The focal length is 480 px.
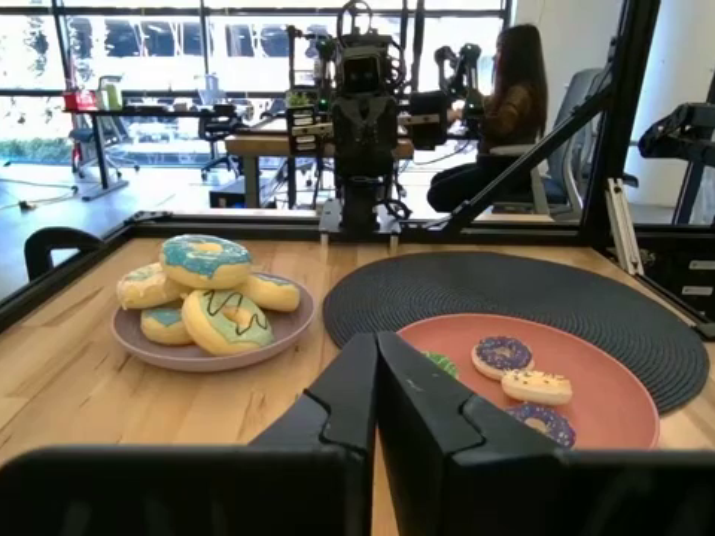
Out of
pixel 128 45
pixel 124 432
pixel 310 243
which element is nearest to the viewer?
pixel 124 432

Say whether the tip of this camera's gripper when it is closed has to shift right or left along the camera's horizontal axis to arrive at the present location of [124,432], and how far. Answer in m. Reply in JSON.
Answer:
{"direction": "left", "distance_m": 0.174}

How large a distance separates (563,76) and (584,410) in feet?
12.735

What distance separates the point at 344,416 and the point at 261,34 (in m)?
4.296

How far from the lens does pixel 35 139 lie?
13.757ft

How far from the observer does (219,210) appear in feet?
2.790

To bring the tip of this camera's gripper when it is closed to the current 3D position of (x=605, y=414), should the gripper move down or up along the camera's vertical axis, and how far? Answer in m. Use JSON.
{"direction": "down", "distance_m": 0.087}

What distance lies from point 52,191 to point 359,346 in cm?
473.8

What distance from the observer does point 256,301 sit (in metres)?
0.461

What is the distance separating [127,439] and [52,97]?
4.746 m

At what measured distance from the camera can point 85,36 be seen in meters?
3.860

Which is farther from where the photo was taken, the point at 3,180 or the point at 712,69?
the point at 3,180

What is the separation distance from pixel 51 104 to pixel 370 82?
458.1cm

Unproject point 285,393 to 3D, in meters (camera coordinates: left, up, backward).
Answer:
(0.059, -0.102, -0.389)

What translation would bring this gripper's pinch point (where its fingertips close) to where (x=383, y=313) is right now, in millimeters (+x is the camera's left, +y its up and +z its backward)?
(-23, -30, -419)

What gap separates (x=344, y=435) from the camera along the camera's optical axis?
61mm

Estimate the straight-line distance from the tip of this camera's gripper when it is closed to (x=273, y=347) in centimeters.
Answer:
31.9

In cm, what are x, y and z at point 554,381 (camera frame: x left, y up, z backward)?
(-14.7, -8.6, -36.7)

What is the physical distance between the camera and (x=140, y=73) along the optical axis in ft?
12.964

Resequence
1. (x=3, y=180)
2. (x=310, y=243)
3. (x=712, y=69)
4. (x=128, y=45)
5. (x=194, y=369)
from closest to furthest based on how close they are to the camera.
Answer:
1. (x=194, y=369)
2. (x=310, y=243)
3. (x=712, y=69)
4. (x=128, y=45)
5. (x=3, y=180)

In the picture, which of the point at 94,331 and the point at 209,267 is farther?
the point at 94,331

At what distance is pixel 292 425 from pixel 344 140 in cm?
52.3

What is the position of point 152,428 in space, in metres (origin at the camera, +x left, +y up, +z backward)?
(0.150, -0.117, -0.344)

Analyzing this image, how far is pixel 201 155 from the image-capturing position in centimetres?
432.5

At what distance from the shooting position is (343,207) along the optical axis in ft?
2.450

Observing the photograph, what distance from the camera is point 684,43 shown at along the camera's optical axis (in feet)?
10.258

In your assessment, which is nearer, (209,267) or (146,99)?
(209,267)
